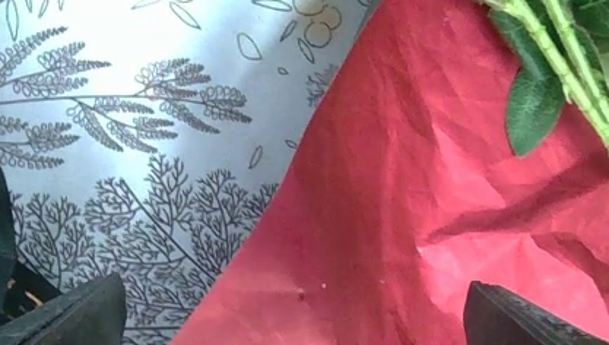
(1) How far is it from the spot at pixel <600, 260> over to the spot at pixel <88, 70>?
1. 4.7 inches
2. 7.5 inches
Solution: 2
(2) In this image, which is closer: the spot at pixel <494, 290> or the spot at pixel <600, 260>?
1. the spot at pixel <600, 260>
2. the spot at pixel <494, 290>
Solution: 2
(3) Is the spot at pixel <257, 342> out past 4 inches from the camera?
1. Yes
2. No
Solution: 1
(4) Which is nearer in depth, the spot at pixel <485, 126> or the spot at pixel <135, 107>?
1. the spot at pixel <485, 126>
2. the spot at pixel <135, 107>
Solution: 2
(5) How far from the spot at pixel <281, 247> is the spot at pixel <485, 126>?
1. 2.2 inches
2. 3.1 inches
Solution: 2
